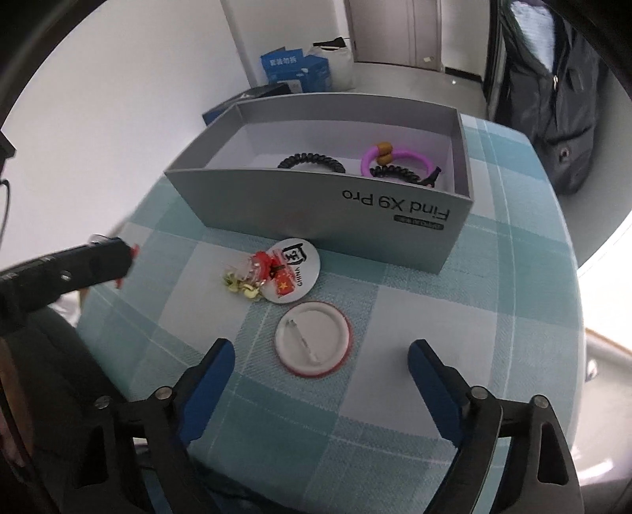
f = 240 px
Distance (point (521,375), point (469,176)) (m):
0.110
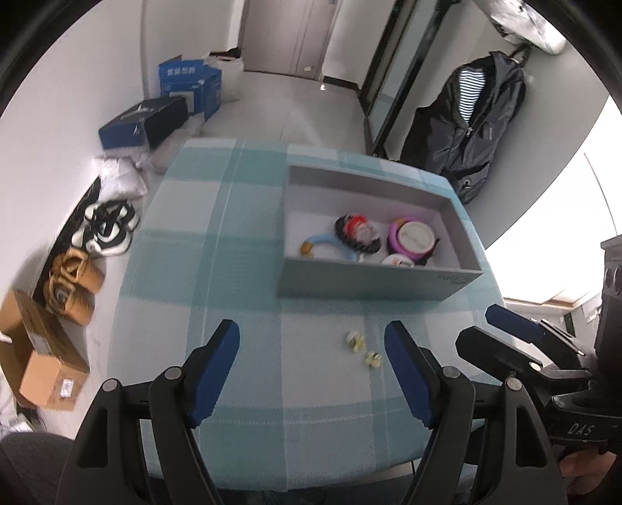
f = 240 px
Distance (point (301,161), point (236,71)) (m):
1.336
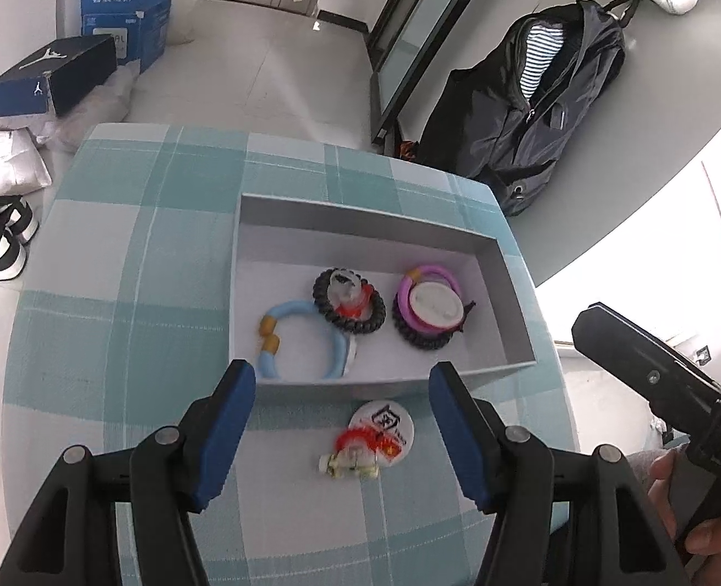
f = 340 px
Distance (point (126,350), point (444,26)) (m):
1.004
